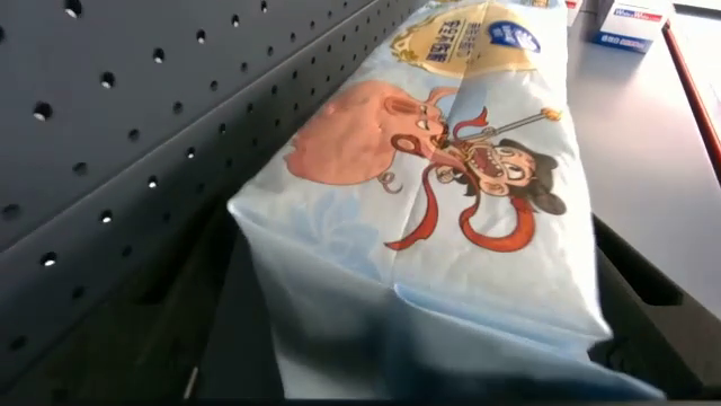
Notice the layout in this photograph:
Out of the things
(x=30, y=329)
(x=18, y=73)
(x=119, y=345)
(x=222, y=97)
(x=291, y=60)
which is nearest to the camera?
(x=119, y=345)

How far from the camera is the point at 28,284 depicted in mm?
139

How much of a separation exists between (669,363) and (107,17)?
0.195 metres

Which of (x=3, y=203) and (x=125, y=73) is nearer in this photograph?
(x=3, y=203)

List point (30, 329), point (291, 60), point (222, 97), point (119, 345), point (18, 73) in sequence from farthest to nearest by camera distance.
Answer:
point (291, 60)
point (222, 97)
point (30, 329)
point (18, 73)
point (119, 345)

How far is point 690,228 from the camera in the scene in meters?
0.213

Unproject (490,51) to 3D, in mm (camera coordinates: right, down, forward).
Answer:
(43, -53, 121)

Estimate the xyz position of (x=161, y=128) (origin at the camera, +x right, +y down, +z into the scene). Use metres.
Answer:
(-0.094, -0.039, 0.171)

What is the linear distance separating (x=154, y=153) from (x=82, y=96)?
0.131 ft

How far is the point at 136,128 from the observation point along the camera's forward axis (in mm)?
160

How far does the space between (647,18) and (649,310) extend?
0.455 meters

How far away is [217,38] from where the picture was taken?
7.32 inches

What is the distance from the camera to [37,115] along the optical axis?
0.127 m

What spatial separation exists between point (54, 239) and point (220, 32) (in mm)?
121

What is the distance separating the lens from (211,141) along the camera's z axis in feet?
0.658

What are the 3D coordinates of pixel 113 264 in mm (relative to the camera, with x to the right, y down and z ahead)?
(-115, 25, 168)

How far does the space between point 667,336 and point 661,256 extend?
0.165 metres

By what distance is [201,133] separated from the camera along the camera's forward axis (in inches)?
7.59

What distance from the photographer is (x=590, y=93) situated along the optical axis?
0.335 meters

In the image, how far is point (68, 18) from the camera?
12.5cm

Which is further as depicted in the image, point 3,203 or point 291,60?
point 291,60

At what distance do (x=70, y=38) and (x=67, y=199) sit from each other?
0.059 meters

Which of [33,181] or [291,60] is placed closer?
[33,181]
